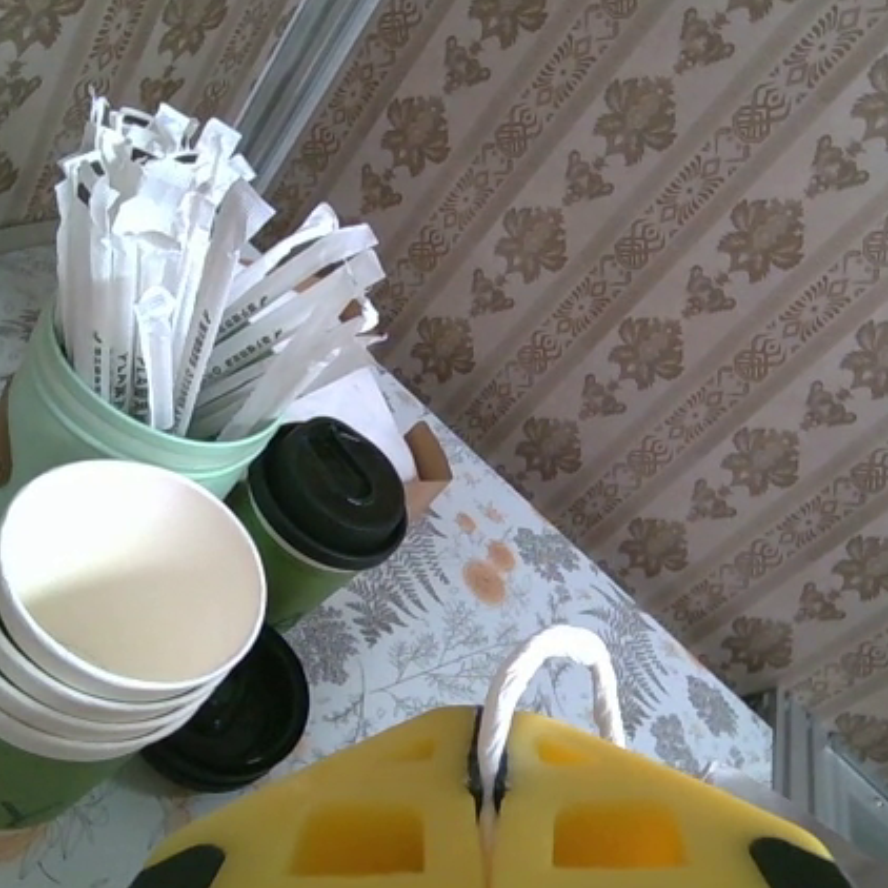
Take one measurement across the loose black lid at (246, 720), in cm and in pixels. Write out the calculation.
True size ≈ 8.3 cm
Edges: (183, 786), (301, 664)
Apparent size = √((301 − 183)² + (786 − 664)²) = 170 px
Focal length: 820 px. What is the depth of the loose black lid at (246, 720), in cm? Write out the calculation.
Depth = focal length × true size ÷ apparent size = 820 × 8.3 ÷ 170 = 40.0 cm
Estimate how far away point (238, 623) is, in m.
0.285
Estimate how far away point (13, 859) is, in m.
0.328
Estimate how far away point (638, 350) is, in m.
0.731
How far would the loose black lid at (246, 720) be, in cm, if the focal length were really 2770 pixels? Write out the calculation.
Depth = focal length × true size ÷ apparent size = 2770 × 8.3 ÷ 170 = 135.2 cm
